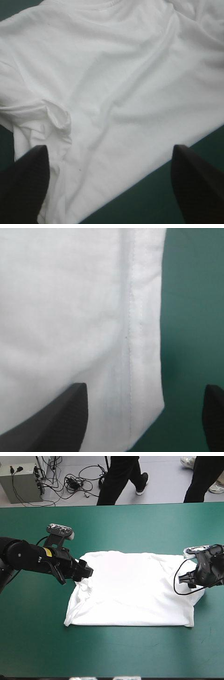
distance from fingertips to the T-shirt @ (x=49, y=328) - 5.9 cm
